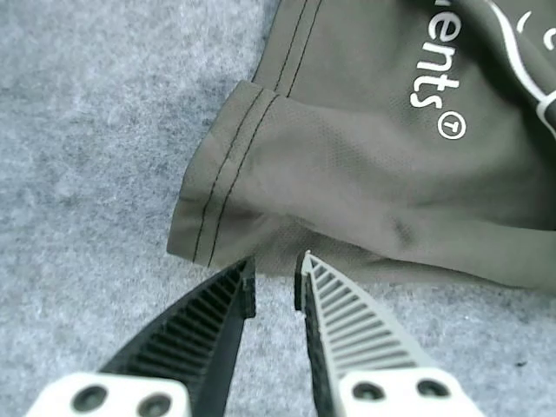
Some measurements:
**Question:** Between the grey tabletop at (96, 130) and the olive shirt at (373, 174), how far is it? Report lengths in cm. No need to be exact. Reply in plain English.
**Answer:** The olive shirt at (373, 174) and the grey tabletop at (96, 130) are 12 cm apart.

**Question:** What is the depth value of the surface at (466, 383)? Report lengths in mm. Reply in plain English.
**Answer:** In this image, the depth of the surface at (466, 383) is roughly 181 mm.

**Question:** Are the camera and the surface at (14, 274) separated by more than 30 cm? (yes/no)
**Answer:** No

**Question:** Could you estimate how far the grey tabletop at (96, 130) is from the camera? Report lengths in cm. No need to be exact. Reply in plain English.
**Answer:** In camera coordinates, the grey tabletop at (96, 130) has a depth of 17 cm.

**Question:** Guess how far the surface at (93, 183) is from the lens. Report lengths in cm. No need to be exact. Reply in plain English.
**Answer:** Relative to the camera, the surface at (93, 183) sits at a depth of 17 cm.

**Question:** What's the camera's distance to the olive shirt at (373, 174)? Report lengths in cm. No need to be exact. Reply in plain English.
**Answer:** Along the camera's viewing axis, the olive shirt at (373, 174) is 16 cm out.

